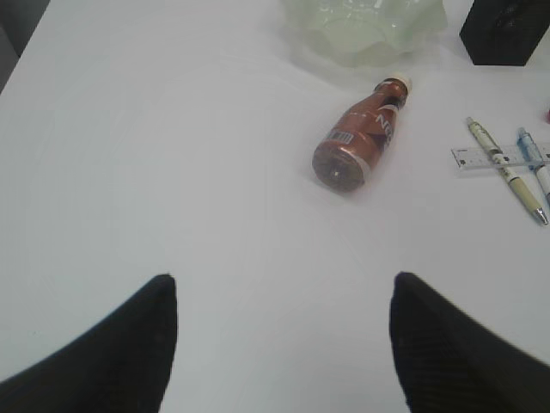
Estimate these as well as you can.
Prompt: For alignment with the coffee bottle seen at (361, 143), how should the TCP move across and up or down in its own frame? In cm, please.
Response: right by 7.5 centimeters, then down by 2.5 centimeters

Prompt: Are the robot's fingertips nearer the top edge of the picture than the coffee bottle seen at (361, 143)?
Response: no

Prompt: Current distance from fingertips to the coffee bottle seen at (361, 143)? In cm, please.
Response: roughly 29.1 centimeters

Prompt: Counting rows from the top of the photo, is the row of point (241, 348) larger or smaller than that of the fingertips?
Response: larger

